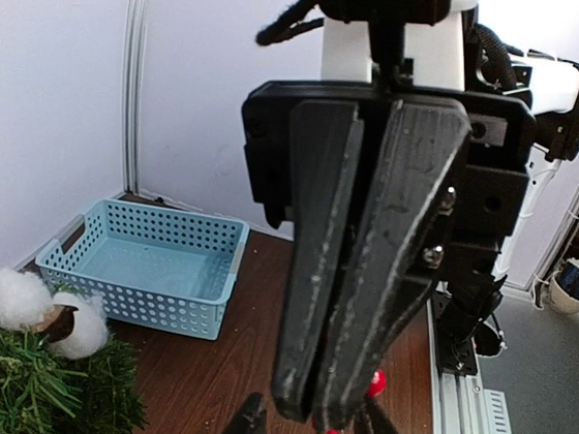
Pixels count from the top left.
What's the camera depth reading for point (x=558, y=10), in cm?
42.9
is point (x=444, y=134) further away than 3.5 cm from cam
Yes.
How far from point (x=493, y=27) is point (x=43, y=315), in cm?
70.9
